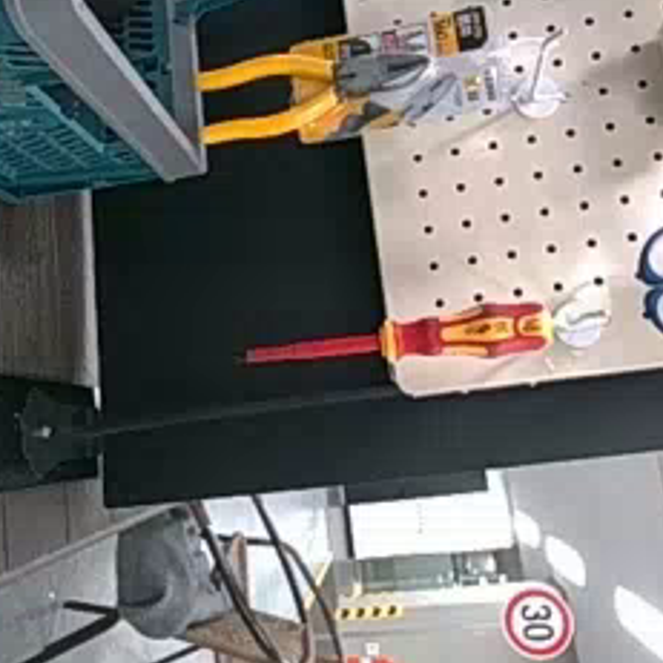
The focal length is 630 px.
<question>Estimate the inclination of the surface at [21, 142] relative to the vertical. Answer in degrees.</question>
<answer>About 2°</answer>
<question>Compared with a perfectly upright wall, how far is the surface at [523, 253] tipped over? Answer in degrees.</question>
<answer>About 1°</answer>
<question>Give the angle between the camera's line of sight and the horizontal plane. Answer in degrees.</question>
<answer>About 5°</answer>
